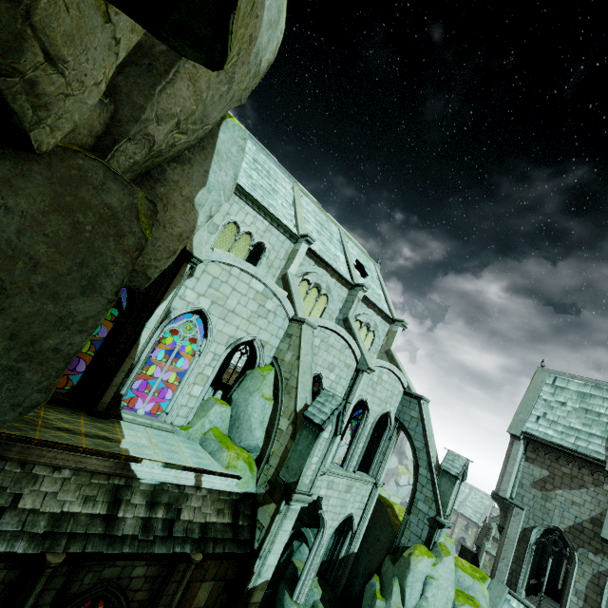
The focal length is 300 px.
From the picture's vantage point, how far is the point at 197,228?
8.05 metres

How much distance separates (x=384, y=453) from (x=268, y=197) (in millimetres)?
18493

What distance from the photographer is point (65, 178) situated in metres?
4.04

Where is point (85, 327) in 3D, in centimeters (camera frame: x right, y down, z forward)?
(-352, 37, 489)

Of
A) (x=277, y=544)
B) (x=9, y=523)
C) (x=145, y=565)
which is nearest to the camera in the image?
(x=9, y=523)

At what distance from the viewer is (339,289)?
21.5 m

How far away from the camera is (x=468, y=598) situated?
626 inches

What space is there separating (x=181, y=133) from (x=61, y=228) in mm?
3397

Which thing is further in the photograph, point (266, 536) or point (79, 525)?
point (266, 536)

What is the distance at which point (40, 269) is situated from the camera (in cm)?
402

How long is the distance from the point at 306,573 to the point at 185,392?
13942 millimetres

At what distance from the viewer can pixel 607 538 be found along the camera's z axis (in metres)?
15.6

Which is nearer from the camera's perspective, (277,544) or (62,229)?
(62,229)

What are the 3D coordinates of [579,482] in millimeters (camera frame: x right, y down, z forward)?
(16000, 10327, 17625)

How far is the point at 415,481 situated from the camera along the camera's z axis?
60.8 ft

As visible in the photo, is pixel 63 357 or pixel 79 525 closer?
pixel 63 357

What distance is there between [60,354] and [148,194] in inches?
151

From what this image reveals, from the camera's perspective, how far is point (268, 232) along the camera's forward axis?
57.4 feet

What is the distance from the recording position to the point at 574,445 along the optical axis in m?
18.2

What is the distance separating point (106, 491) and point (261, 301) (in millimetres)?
8404

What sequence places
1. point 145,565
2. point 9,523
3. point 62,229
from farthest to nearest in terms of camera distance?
point 145,565 → point 9,523 → point 62,229

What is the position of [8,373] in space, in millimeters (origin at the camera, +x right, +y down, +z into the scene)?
(-4091, 965, 4203)

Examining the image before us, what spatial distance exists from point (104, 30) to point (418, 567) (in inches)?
847
